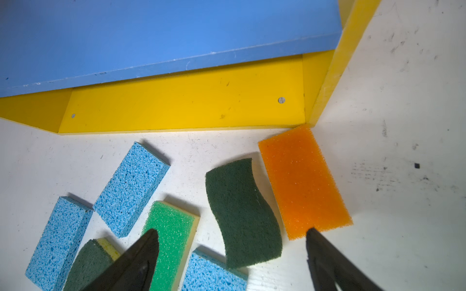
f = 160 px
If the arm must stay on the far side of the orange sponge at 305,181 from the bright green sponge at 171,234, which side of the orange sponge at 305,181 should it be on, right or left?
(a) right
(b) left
(a) right
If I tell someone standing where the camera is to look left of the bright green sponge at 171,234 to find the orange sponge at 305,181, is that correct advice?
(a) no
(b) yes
(a) no
